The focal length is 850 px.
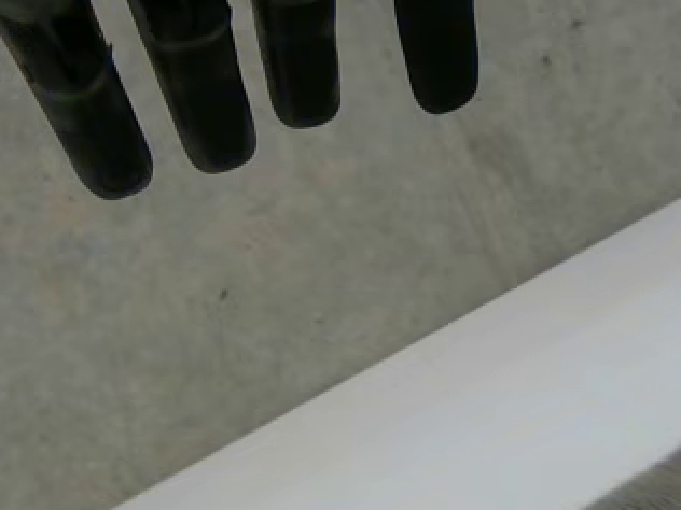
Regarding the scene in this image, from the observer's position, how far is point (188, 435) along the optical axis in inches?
24.58

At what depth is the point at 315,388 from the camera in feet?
2.112

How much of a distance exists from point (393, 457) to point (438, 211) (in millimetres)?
264

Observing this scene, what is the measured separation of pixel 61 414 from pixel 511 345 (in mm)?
315

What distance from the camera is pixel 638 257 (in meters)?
0.596

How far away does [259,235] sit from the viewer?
0.634 metres

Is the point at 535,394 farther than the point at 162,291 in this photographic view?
No

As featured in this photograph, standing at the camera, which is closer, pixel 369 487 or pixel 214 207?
pixel 369 487

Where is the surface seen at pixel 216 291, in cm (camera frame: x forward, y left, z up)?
(62.8, 8.8, -2.8)

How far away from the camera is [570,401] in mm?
409

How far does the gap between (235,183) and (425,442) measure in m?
0.265

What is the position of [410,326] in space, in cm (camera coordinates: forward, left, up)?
(66.1, -5.5, -5.6)

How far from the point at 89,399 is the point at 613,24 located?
0.498 m

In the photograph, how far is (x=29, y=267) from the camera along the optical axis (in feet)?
1.965

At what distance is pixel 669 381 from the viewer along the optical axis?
374 mm

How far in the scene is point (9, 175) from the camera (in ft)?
1.953

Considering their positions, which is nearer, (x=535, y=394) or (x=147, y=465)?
(x=535, y=394)

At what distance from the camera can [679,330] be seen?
426 mm

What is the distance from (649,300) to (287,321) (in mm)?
269

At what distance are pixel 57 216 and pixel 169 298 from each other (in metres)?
0.090

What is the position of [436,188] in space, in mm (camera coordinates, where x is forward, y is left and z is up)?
(663, -75, 51)
